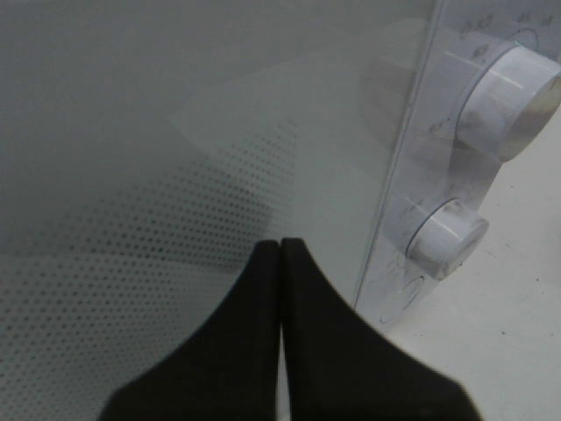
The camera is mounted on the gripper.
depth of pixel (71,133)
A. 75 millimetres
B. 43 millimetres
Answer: A.
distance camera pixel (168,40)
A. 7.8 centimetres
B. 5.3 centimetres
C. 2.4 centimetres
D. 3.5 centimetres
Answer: A.
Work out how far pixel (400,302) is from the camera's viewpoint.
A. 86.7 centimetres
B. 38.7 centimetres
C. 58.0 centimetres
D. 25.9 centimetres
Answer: D.
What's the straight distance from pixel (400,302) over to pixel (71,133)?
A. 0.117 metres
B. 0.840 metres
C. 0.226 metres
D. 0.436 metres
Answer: C.
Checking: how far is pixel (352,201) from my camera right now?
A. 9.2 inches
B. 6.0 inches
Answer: B.
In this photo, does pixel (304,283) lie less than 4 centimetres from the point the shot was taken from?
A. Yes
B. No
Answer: B.
